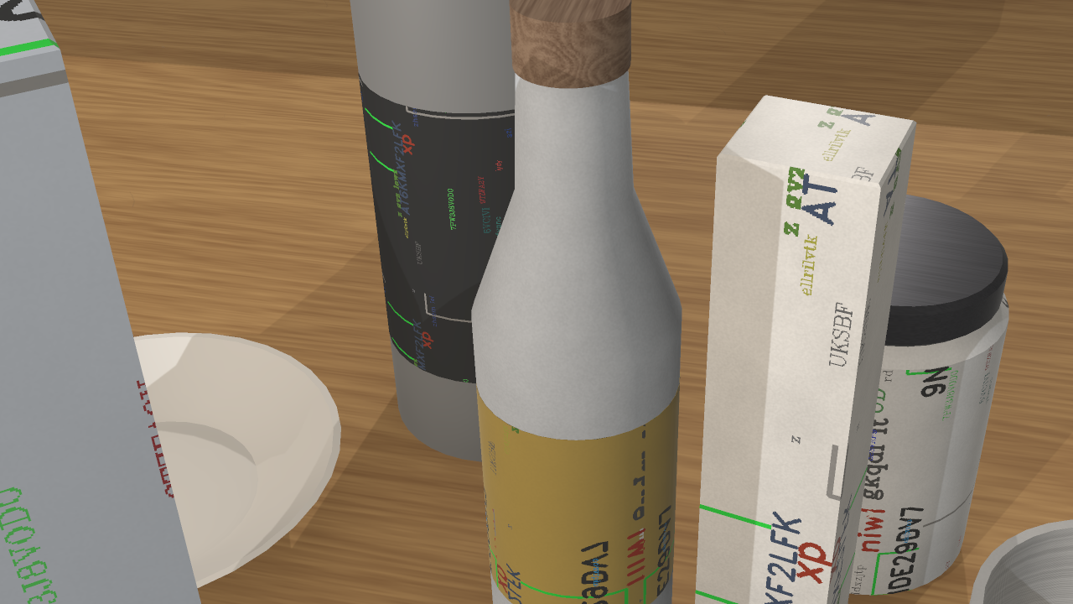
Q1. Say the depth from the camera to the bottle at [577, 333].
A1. 35.0 cm

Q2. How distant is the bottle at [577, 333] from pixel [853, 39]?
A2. 57.5 cm

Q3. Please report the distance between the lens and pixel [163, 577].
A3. 21.0 cm

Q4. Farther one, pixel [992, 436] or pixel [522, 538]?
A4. pixel [992, 436]

